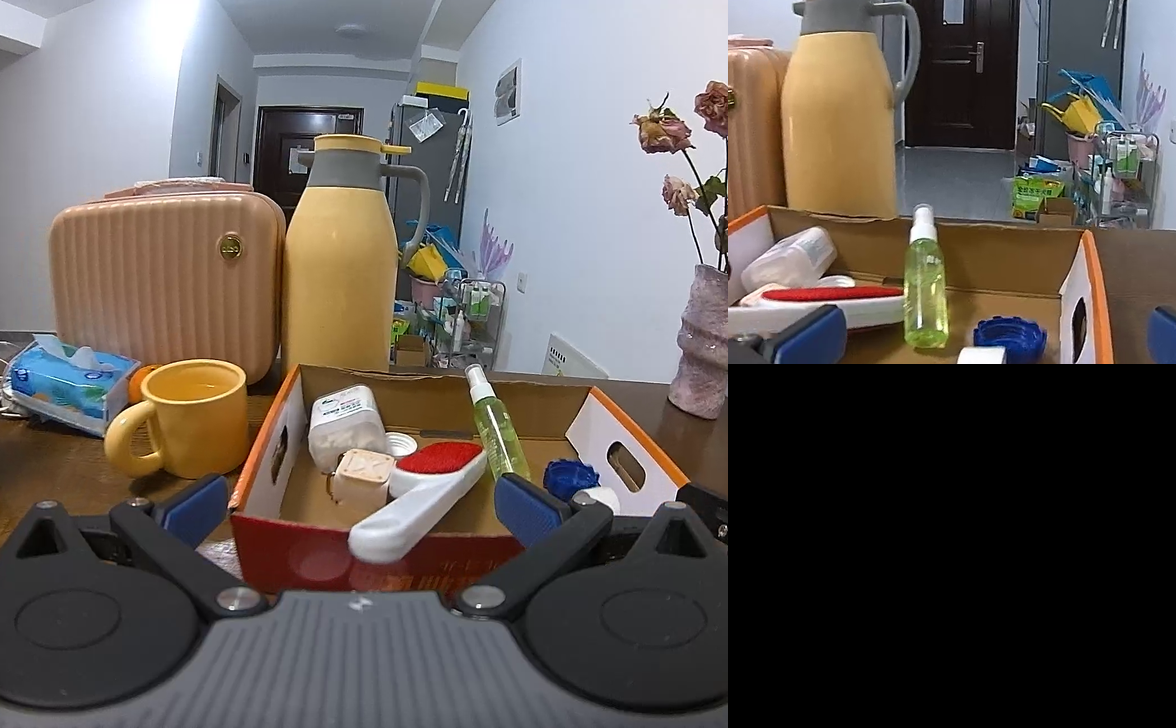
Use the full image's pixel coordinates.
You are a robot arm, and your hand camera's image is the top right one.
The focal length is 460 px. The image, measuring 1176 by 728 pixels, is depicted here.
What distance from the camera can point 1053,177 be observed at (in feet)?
9.11

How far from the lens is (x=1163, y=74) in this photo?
6.252ft

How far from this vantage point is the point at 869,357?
33.0 centimetres

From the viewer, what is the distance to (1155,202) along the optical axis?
6.404 feet

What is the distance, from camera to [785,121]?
52.0cm

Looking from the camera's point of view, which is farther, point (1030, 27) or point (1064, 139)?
point (1030, 27)

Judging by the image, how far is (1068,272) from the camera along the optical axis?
40.6cm

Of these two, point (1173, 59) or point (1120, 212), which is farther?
point (1120, 212)

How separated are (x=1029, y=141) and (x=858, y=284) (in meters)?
3.37

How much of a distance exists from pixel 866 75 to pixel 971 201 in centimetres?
282.7

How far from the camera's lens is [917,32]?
0.51 meters

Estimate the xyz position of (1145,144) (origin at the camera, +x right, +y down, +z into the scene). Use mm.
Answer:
(843, -172, 1900)

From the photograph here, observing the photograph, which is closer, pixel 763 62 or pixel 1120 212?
pixel 763 62

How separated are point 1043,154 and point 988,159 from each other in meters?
1.42

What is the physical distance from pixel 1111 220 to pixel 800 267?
189.1 cm

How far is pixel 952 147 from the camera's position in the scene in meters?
4.93

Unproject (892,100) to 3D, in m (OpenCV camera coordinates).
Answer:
(-0.070, -0.095, 0.537)
